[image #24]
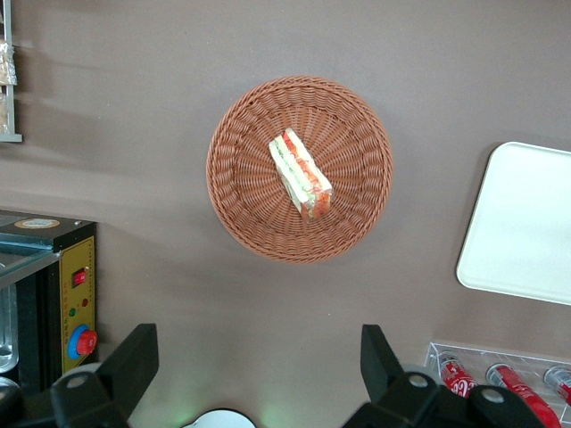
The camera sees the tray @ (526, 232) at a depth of 613 mm.
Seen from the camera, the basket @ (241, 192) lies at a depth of 593 mm.
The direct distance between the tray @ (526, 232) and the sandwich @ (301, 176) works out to 436 mm.
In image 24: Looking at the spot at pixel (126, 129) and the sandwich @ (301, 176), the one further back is the spot at pixel (126, 129).
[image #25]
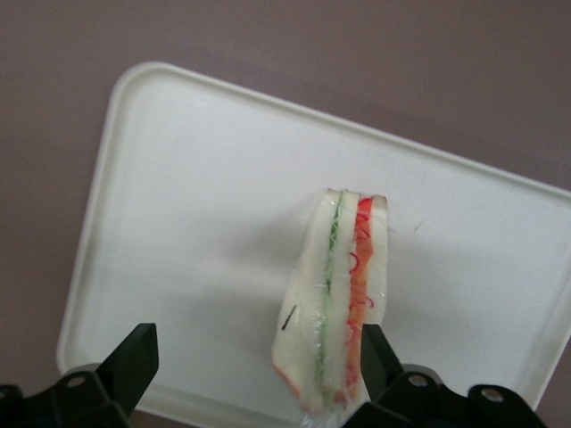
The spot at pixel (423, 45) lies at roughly 248 mm from the camera.
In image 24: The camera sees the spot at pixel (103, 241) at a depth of 635 mm.
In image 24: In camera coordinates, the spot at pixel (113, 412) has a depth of 84 mm.
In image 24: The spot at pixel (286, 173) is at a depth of 504 mm.
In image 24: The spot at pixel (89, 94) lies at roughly 581 mm from the camera.
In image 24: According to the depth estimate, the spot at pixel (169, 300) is 658 mm from the camera.
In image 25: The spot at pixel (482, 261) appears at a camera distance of 268 mm.
